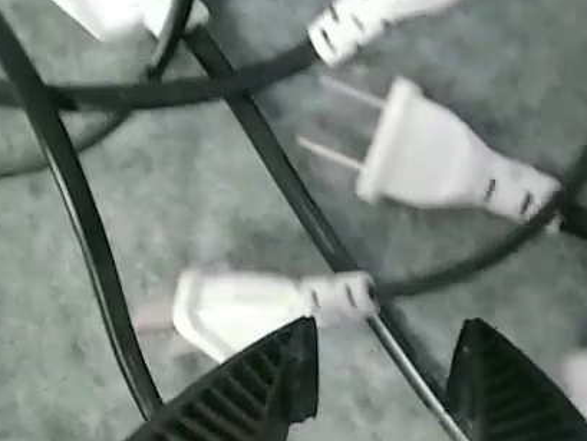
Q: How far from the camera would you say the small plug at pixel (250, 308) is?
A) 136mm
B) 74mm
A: A
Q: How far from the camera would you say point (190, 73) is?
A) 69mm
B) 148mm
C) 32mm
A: B
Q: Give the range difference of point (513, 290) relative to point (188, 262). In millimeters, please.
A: -26mm
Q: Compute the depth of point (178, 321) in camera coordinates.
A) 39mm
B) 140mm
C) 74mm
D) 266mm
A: B
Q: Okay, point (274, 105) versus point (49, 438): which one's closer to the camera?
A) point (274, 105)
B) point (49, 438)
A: A
